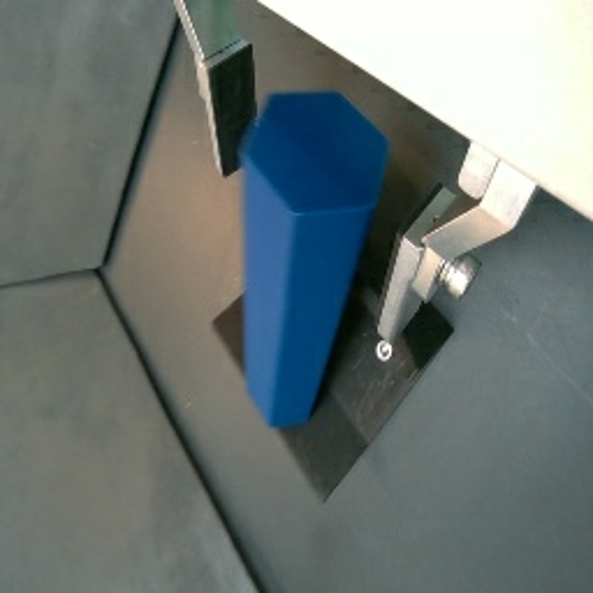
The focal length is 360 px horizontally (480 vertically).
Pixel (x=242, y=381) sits 300mm from the camera.
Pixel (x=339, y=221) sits 112mm from the camera.
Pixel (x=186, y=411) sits 344mm from the camera.
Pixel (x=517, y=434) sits 191mm from the camera.
